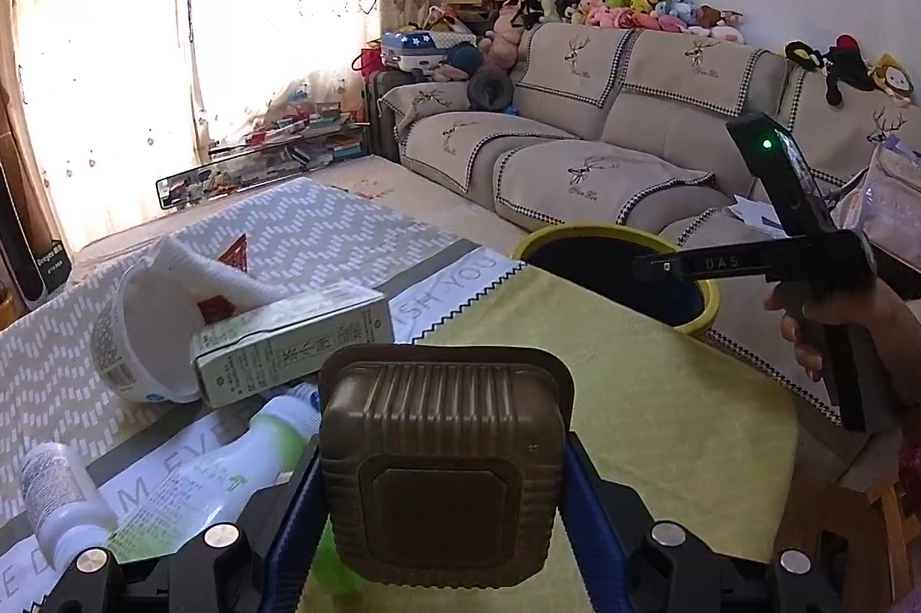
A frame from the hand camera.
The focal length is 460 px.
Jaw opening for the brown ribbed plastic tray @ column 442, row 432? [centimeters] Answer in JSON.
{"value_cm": 5.6}
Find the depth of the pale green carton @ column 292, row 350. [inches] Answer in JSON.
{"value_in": 10.2}
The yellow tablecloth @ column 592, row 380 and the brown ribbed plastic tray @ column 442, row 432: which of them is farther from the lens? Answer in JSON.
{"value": "yellow tablecloth"}
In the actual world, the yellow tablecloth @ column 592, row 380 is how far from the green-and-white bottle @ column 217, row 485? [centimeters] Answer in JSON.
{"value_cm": 22.9}
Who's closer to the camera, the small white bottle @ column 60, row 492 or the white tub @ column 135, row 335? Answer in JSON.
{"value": "small white bottle"}
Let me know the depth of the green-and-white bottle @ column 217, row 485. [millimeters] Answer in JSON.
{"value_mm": 178}
